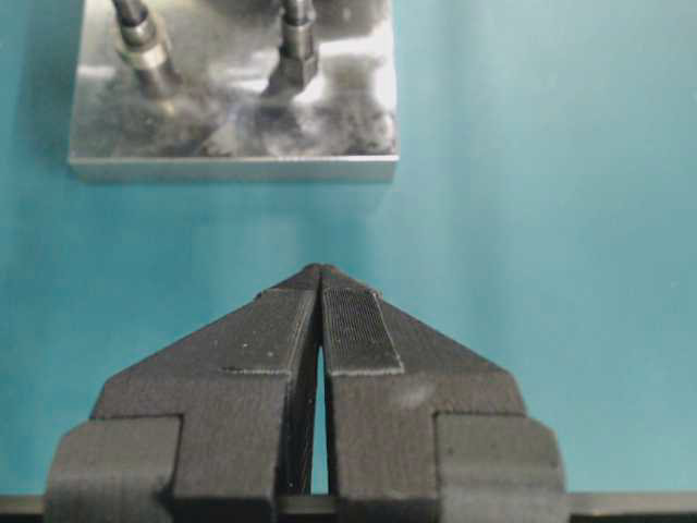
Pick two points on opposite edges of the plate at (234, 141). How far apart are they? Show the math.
Real size ≈ 14.7 cm
Edges: (76, 90), (395, 90)
Size in the image = 395 − 76 = 319 px
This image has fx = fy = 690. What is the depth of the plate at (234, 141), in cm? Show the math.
Distance = focal length × real size ÷ size in the image = 690 × 14.7 ÷ 319 = 31.8 cm
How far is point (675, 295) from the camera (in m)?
0.312
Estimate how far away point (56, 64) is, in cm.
34.9
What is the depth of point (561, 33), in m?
0.356
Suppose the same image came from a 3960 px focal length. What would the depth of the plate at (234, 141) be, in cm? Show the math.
Distance = focal length × real size ÷ size in the image = 3960 × 14.7 ÷ 319 = 182.5 cm
